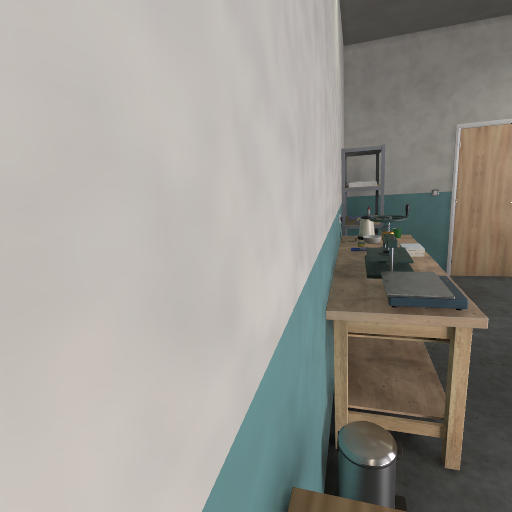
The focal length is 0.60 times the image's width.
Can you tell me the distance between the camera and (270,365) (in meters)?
0.569

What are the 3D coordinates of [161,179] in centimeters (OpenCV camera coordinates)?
(-7.4, -6.0, 24.7)

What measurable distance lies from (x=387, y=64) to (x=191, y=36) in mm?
4856

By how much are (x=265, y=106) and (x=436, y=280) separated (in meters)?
1.528

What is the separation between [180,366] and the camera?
27.4 cm

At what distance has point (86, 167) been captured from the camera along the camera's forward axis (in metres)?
0.178

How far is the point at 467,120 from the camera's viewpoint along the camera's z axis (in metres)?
4.067

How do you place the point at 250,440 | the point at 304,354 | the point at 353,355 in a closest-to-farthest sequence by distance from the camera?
1. the point at 250,440
2. the point at 304,354
3. the point at 353,355

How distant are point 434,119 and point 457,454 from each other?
4.011 meters

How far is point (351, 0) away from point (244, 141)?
3.757 m

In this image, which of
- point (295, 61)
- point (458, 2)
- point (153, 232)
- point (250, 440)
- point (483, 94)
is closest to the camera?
point (153, 232)

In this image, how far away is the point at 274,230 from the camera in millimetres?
597

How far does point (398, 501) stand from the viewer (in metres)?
1.455

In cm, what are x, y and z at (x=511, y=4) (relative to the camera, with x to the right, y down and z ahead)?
(279.5, -275.2, 347.6)

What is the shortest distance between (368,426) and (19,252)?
1653 millimetres

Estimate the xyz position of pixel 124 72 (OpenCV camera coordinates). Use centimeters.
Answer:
(-8.6, -12.0, 20.8)

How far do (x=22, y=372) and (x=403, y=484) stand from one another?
6.505ft

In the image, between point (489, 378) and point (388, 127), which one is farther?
point (388, 127)

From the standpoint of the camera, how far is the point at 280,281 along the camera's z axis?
64.5 cm

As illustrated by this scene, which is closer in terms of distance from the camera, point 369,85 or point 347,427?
point 347,427

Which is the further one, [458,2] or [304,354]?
[458,2]

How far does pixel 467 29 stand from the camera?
385.2cm

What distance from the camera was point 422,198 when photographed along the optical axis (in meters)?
4.426
